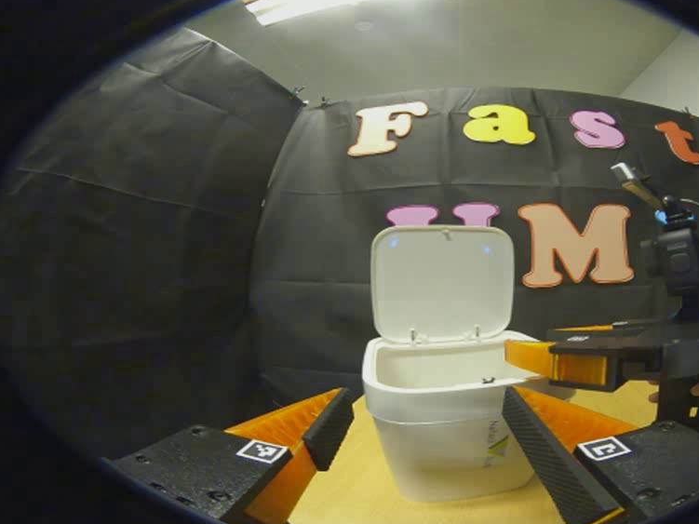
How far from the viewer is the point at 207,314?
2.487ft

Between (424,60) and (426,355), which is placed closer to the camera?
(426,355)

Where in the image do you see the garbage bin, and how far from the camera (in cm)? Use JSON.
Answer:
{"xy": [443, 420], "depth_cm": 18.8}

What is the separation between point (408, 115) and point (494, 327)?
90.1 centimetres

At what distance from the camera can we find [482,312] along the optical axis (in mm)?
368

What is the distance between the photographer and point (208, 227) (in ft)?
2.530

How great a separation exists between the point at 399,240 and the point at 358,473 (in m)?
0.421

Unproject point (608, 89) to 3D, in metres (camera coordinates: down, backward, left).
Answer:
(-1.749, -1.294, -1.964)

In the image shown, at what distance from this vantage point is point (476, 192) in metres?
0.770

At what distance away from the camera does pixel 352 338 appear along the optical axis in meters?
0.849

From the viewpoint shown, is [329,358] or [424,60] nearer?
[329,358]

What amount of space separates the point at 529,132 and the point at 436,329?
2.710 feet

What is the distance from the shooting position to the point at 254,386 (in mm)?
875

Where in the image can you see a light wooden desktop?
(373, 513)

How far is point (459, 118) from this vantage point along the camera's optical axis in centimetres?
85.3

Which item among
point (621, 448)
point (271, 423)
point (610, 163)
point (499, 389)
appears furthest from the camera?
point (610, 163)

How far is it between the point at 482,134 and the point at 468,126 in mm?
65

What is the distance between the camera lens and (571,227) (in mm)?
630

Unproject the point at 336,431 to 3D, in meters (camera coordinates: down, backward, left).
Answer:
(0.089, -0.117, 0.012)

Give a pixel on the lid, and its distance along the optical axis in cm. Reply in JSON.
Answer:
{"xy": [443, 282], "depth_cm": 37.3}
